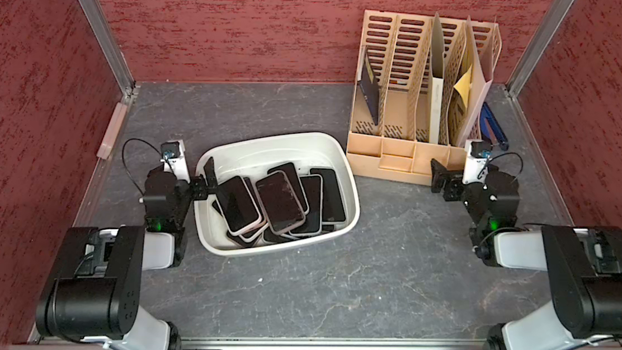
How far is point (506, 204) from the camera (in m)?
0.717
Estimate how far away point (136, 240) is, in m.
0.505
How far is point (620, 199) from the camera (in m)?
0.860
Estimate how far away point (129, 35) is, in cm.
113.2
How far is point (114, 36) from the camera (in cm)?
112.7
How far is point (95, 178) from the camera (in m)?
1.076
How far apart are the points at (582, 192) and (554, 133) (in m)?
0.173
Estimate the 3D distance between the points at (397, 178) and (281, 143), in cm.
30.6
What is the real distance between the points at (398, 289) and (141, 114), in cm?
82.0
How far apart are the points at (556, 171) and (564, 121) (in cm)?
13.7
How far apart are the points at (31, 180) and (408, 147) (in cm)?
83.1
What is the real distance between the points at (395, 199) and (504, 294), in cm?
29.9
